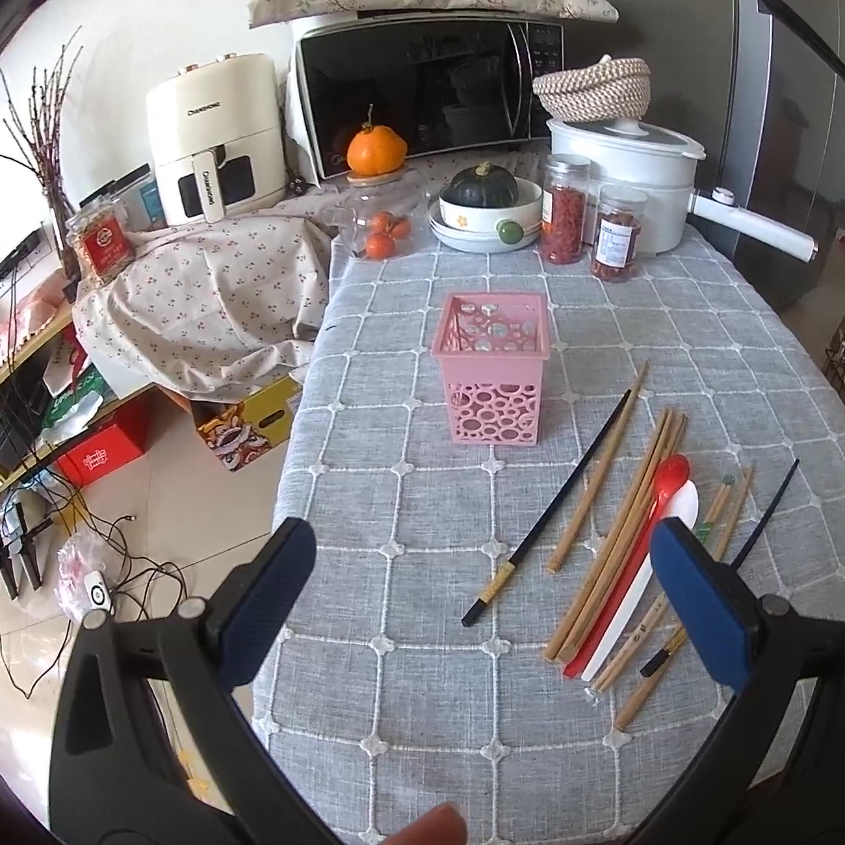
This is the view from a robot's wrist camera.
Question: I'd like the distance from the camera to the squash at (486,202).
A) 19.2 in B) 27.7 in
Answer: A)

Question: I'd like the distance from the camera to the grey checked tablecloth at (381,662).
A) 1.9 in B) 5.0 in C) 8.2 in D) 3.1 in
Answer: C)

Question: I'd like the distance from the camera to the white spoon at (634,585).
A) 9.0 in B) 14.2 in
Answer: A)

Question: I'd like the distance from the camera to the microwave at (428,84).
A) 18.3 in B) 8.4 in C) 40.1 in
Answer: A)

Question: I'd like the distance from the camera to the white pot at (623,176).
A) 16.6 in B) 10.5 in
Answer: A)

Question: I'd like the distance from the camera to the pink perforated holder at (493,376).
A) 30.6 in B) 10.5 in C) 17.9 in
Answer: B)

